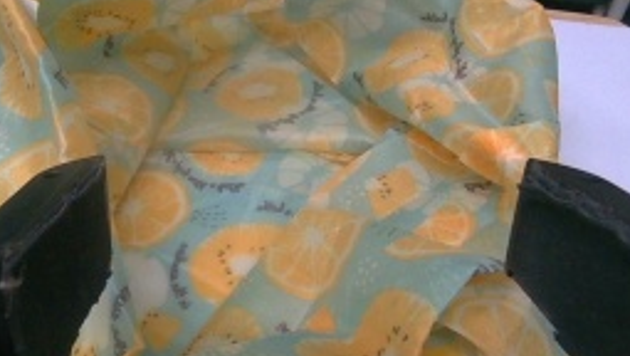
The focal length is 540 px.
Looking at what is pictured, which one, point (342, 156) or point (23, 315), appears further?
point (342, 156)

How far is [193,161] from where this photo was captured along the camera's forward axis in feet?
0.882

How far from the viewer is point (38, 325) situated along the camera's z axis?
0.064 metres

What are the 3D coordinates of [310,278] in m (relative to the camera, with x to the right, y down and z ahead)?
(-0.002, 0.038, 0.207)

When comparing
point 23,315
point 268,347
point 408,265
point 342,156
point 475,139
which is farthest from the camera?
point 342,156

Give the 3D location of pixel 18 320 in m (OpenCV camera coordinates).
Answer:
(-0.035, 0.017, 0.060)

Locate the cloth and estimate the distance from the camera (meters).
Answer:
(290, 194), 0.255 meters

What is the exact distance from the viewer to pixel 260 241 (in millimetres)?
237

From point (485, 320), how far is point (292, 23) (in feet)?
0.588

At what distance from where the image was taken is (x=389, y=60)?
0.886 feet

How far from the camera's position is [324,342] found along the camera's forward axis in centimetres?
15.8

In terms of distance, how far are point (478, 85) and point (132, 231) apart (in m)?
0.164

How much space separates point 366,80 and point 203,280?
4.93 inches

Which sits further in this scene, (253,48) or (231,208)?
(253,48)

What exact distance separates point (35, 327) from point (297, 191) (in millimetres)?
194

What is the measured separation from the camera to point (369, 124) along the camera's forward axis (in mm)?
272

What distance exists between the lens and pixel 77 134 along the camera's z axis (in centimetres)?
14.8

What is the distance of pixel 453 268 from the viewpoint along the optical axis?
161 mm
